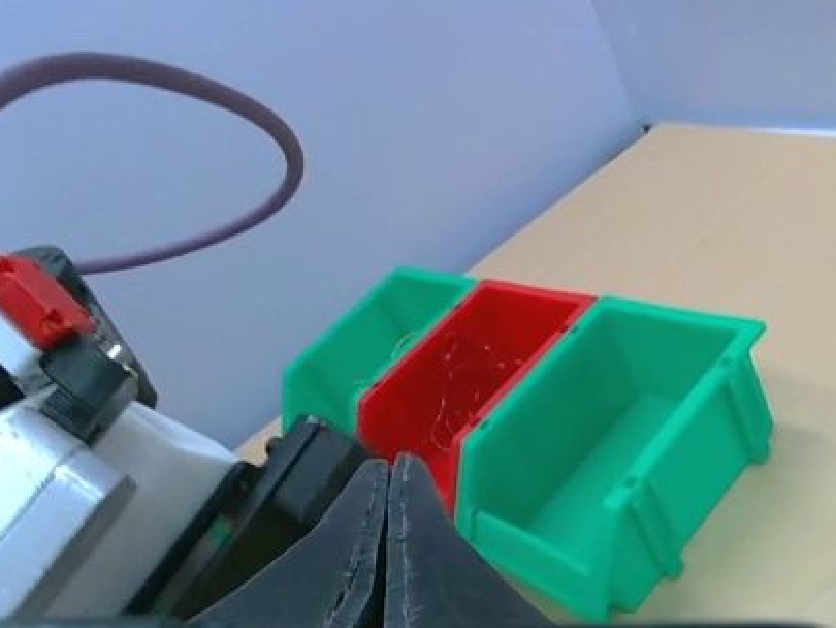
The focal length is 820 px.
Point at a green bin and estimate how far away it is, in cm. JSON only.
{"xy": [599, 463], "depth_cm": 52.9}
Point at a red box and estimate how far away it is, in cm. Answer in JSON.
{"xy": [490, 339], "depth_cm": 63.1}
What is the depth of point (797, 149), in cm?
70.7
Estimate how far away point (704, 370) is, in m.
0.489
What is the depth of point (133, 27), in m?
0.685
